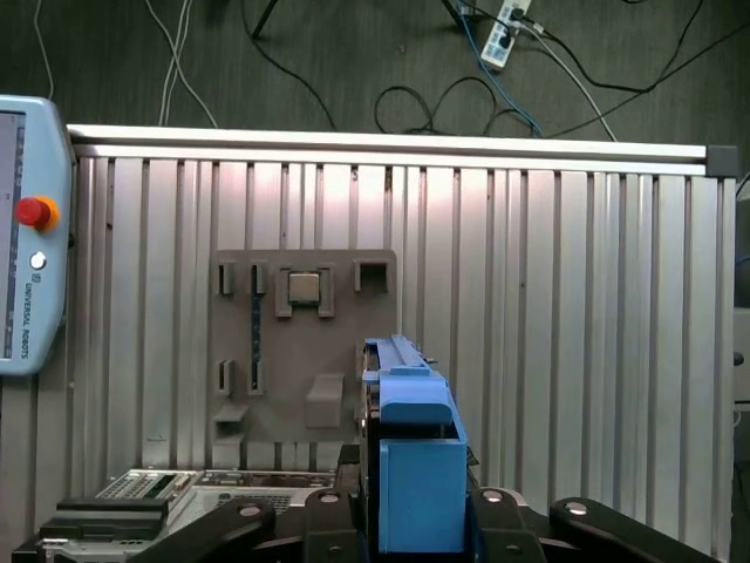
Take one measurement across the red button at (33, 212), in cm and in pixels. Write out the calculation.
Actual span ~ 2.9 cm
Opposite edges: (30, 225), (37, 198)
Apparent span = sqrt((37 - 30)**2 + (225 - 198)**2) = 28 px
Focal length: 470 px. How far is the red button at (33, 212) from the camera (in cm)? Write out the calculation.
Distance = focal length * actual span / apparent span = 470 * 2.9 / 28 = 48.7 cm
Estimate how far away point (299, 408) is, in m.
0.529
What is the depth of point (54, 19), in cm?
136.7
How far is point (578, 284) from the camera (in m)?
0.548
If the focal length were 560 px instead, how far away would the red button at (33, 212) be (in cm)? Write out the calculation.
Distance = focal length * actual span / apparent span = 560 * 2.9 / 28 = 58.0 cm
